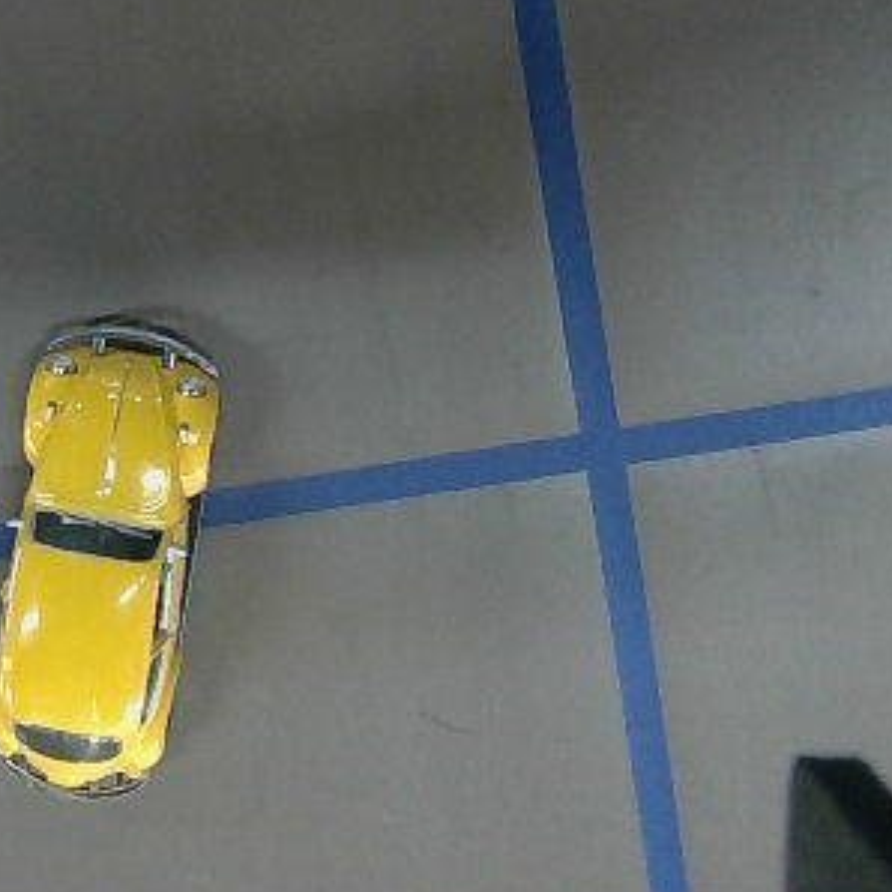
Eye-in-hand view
Prompt: width of the yellow beetle car in metres? Roughly is fine.
Response: 0.04 meters

Prompt: Along whichever side is longest, how long is the yellow beetle car in metres? Roughly is fine.
Response: 0.12 meters

Prompt: what depth is the yellow beetle car at
Answer in metres. Roughly is fine.
Response: 0.34 meters

